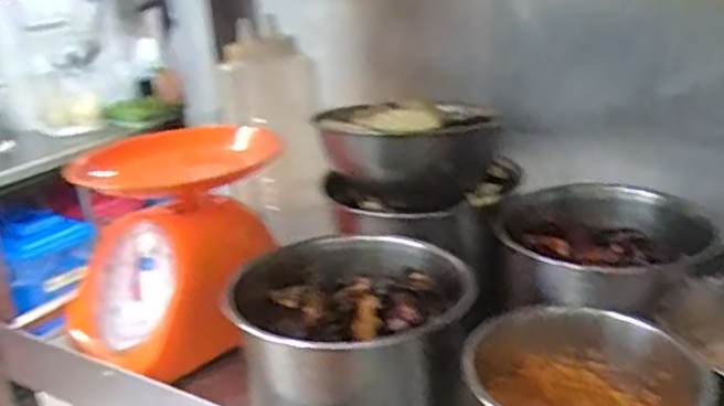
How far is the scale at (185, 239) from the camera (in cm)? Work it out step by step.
Opposite edges: (168, 130), (168, 383)
Real size ≈ 20.9 cm
Size in pixels = 383 − 130 = 253 px
Focal length ≈ 670 px
Distance = focal length × real size ÷ size in pixels = 670 × 20.9 ÷ 253 = 55.3 cm
